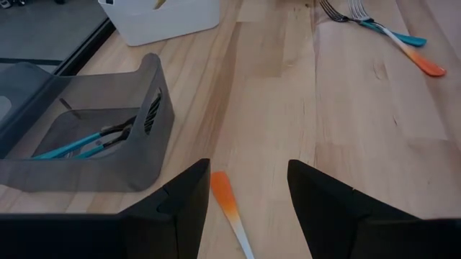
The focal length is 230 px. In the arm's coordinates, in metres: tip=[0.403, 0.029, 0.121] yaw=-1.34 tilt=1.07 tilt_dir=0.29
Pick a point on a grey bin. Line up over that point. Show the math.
Grey bin: at (106, 98)
Where the gripper would land: (260, 247)
Error right in the picture ≈ -0.191 m
Error up in the picture ≈ 0.180 m
Picture right, in the arm's axes = (cos(yaw), sin(yaw)) = (cos(-1.34), sin(-1.34)) = (0.229, -0.973)
Picture up, in the arm's axes = (-sin(yaw), cos(yaw)) = (0.973, 0.229)
Move = error right × picture right + error up × picture up = -0.191 × (0.229, -0.973) + 0.180 × (0.973, 0.229) = (0.131, 0.227) m
Target = tip + move = (0.403, 0.029) + (0.131, 0.227) = (0.534, 0.256) m
Length of the move = √(0.131² + 0.227²) = 0.262 m
Lined up before moving (within 0.02 m)? 0.262 ≥ 0.02, so no
